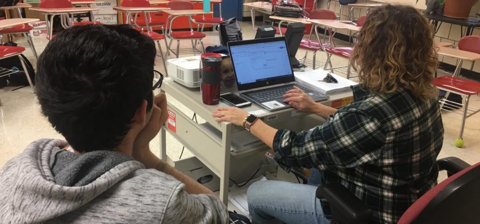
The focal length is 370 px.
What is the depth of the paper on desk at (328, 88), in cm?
193.2
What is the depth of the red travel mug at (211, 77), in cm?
158.3
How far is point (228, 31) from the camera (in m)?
2.275
